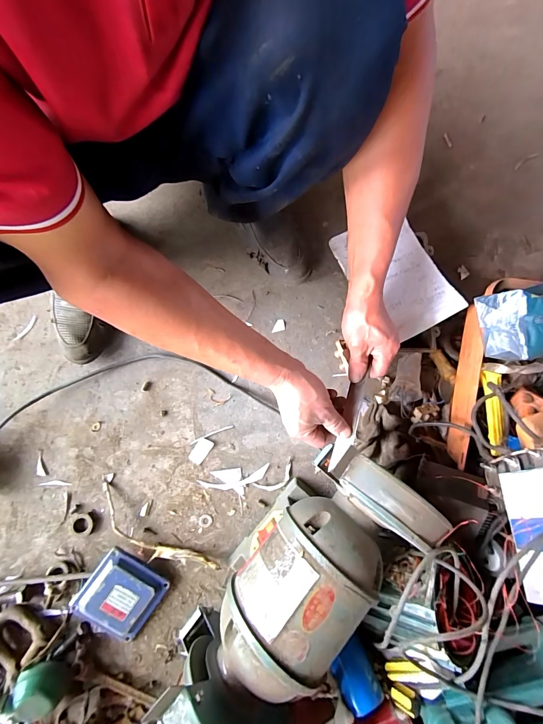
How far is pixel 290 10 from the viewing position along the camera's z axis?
0.184 m

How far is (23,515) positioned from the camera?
53.5 cm

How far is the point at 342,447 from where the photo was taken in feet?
1.400

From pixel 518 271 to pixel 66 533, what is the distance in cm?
95.1

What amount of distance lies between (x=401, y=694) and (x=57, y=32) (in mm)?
674

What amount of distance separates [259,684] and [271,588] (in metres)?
0.085

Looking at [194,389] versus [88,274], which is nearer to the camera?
[88,274]

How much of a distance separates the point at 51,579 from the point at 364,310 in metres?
0.633

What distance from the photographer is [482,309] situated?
1.422 ft

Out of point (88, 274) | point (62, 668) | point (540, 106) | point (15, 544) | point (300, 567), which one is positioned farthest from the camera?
point (540, 106)

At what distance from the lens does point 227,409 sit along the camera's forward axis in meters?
0.566

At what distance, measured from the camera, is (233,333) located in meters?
0.372

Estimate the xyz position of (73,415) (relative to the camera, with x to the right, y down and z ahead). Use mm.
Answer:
(-348, 95, 560)

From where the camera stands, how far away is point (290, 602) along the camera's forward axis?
33.0 cm

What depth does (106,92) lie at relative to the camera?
0.695 feet

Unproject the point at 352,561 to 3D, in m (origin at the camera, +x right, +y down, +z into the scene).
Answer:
(0.087, 0.213, 0.339)

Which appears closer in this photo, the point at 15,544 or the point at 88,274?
the point at 88,274

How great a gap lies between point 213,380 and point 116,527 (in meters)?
0.288

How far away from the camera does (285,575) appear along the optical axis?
1.127ft

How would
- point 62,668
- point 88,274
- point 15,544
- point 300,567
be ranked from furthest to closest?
1. point 15,544
2. point 62,668
3. point 300,567
4. point 88,274

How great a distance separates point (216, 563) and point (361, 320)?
1.461 ft

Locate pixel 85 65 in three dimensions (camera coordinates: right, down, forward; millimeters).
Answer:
(-112, -178, 191)

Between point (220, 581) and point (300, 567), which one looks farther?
point (220, 581)
